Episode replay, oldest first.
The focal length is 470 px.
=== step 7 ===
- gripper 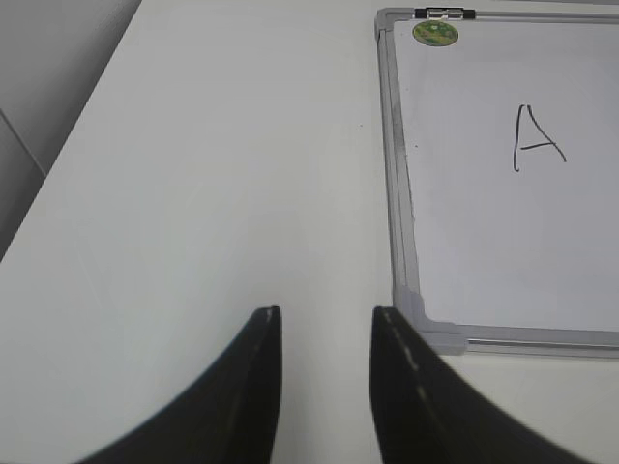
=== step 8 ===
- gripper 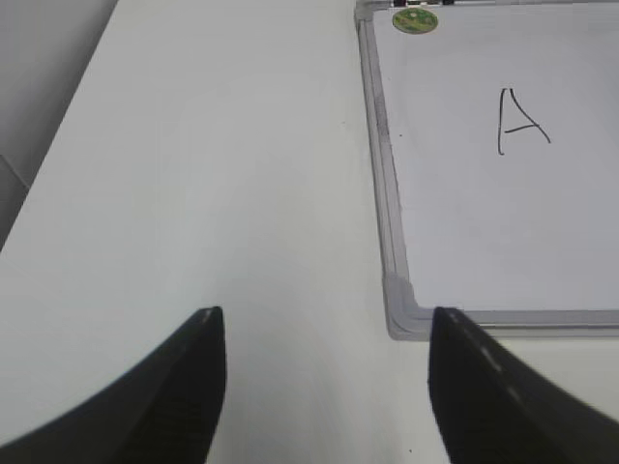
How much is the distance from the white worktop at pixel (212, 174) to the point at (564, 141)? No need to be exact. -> 0.34 metres
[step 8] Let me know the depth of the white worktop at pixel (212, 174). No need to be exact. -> 0.46 metres
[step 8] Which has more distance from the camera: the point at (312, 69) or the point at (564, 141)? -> the point at (312, 69)
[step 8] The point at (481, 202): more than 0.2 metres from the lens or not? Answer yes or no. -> yes
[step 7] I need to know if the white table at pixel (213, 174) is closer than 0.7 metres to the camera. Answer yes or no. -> yes
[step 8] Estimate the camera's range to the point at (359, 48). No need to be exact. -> 0.57 metres
